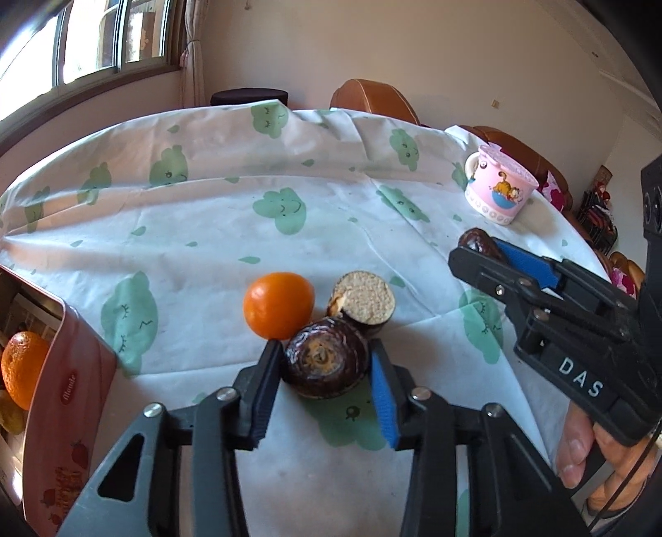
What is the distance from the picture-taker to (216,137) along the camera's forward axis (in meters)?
0.218

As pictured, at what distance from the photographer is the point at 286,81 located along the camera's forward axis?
1.667m

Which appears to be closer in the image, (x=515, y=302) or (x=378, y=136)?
(x=515, y=302)

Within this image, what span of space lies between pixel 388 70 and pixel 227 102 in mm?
1390

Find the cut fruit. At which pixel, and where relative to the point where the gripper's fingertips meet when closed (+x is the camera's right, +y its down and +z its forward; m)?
(364, 298), offset (0.020, -0.027, -0.006)

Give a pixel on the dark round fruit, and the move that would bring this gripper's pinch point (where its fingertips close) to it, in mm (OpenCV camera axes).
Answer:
(327, 360), offset (2, -2, -26)

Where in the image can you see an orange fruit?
(22, 367)

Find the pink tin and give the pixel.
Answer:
(70, 396)

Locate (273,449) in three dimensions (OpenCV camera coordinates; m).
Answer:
(-0.022, 0.075, 0.094)

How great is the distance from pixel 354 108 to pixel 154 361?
1.444 metres

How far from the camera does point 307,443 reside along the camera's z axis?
9.9cm

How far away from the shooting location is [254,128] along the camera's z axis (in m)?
0.233

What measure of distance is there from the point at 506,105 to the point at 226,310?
10.176ft

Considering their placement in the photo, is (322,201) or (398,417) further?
(322,201)

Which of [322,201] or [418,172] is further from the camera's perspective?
[418,172]

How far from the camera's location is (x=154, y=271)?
140mm

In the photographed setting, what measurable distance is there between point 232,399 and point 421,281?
15.0cm

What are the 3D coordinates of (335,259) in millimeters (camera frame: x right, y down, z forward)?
(8, -16, 177)

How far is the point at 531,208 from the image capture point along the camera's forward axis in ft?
0.956

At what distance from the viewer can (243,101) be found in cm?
139.9

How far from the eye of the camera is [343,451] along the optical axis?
3.88 inches
